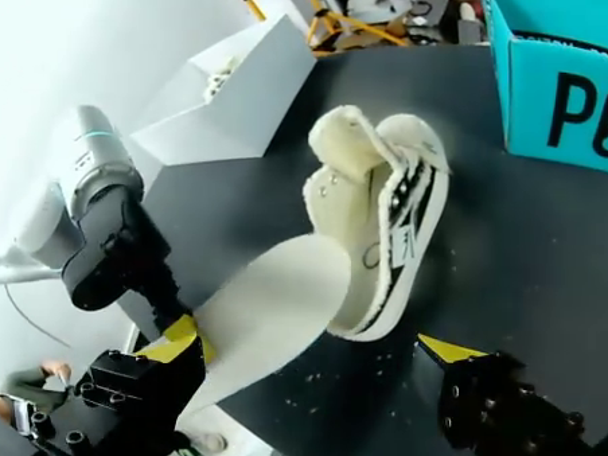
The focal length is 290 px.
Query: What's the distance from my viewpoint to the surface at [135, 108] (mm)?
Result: 1307
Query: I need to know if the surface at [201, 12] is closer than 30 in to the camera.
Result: nope
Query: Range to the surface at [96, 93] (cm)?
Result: 109.5
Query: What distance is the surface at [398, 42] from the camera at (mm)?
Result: 1577
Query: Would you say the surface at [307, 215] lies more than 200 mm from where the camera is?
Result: yep
